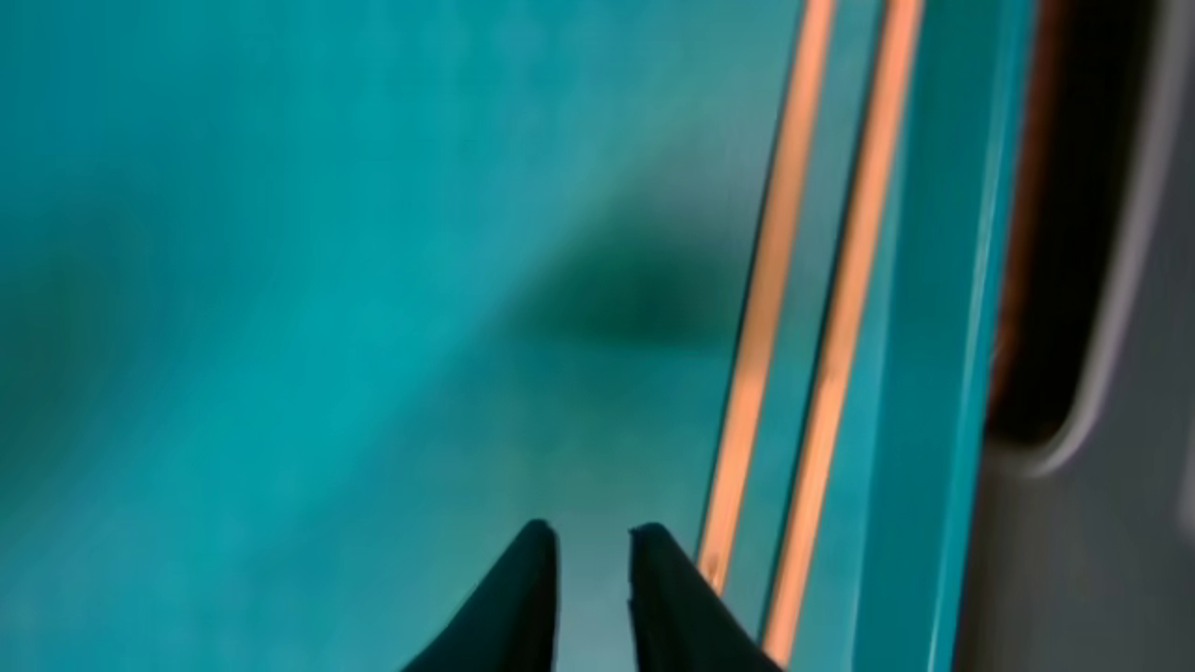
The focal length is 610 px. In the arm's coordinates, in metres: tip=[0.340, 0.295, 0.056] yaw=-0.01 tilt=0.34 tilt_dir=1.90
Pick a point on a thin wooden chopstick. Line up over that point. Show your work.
Thin wooden chopstick: pixel (844, 325)
Where the gripper would land: (620, 447)
Error right in the image ≈ 0.052 m
Error up in the image ≈ 0.033 m
Image right, in the arm's axes = (cos(yaw), sin(yaw)) = (cos(-0.01), sin(-0.01)) = (1.000, -0.010)
Image up, in the arm's axes = (-sin(yaw), cos(yaw)) = (0.010, 1.000)
Move = error right · image right + error up · image up = 0.052 · (1.000, -0.010) + 0.033 · (0.010, 1.000) = (0.052, 0.032) m
Target = tip + move = (0.340, 0.295) + (0.052, 0.032) = (0.392, 0.327) m
Distance to move = √(0.052² + 0.032²) = 0.061 m
Lined up before the move (within 0.02 m)? 0.061 ≥ 0.02, so no
